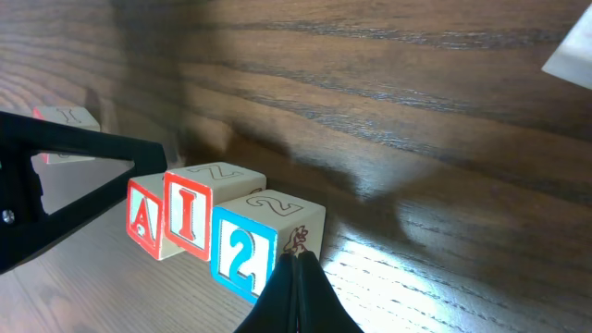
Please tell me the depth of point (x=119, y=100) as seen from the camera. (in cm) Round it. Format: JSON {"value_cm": 19}
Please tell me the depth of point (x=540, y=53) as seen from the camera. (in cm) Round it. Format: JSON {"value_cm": 7}
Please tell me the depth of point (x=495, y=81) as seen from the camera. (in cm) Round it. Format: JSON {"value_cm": 8}
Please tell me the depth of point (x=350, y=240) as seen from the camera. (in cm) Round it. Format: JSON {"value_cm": 11}
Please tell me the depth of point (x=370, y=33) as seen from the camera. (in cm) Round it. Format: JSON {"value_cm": 10}
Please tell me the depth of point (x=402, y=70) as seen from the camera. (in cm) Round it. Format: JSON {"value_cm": 9}
